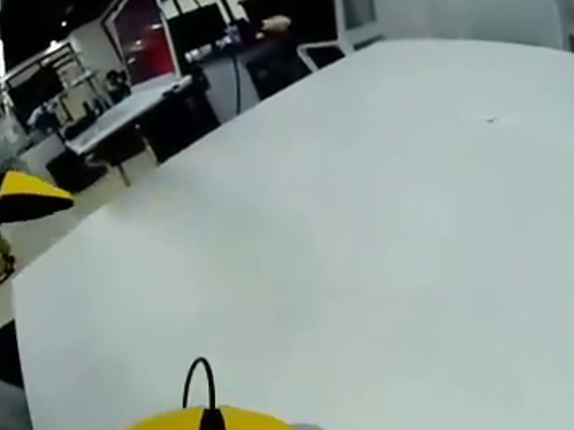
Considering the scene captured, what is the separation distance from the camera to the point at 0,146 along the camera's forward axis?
342.6cm

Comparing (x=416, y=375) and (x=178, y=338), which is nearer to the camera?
(x=416, y=375)

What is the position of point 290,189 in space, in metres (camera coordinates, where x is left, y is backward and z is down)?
(-0.004, -0.379, -0.028)

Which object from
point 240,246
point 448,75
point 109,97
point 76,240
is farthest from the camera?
point 109,97

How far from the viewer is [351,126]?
47.7 centimetres

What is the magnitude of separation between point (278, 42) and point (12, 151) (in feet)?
13.42

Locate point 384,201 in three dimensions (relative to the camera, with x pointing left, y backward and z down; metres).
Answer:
(-0.093, -0.316, -0.014)

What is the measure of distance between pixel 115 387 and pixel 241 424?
0.606 ft

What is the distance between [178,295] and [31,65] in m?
5.17

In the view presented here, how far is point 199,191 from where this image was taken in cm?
44.6

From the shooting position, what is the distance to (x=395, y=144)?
40.0 centimetres

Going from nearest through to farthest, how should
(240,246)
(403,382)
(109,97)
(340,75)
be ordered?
(403,382) < (240,246) < (340,75) < (109,97)

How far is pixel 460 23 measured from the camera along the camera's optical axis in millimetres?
1438

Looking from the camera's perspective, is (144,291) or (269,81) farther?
(269,81)

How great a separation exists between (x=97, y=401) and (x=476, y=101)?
59.1cm

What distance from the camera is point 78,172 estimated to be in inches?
116.71

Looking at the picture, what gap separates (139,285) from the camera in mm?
311

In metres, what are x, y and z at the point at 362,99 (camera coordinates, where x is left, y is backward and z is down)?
(-0.137, -0.561, -0.198)

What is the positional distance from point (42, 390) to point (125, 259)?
179 mm

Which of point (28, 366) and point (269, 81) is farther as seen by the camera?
point (269, 81)

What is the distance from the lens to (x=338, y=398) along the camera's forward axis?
0.578 ft

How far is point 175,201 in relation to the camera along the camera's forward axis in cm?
44.4

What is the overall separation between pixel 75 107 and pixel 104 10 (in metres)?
1.80
